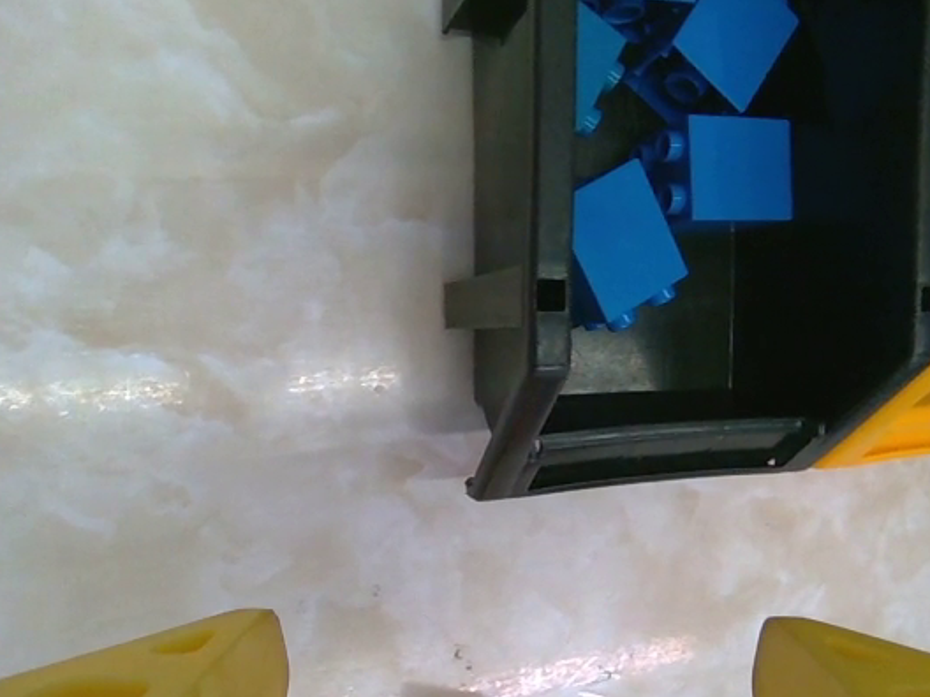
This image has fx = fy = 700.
If this image were projected onto a see-through screen, is the black plastic bin at x=802, y=321 on the right or left for viewers on the projector's side? Return JSON.
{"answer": "right"}

For 'the gripper does not have the blue plastic brick at x=740, y=25 on its ___ side' to be accurate in the camera view, which word goes in the blank, right or left? Return JSON.
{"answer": "left"}

Does a rightward nudge carry the black plastic bin at x=802, y=321 away from the centre or toward the centre of the image? Return JSON.
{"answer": "away from the centre"}

Scanning sideways across the image, starting from which edge, right or left, would the blue lego at x=629, y=266 turn up later? Return JSON.
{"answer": "left"}

Rotating the image by a full turn, which half holds the blue plastic brick at x=740, y=25, right or left? Return JSON.
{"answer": "right"}

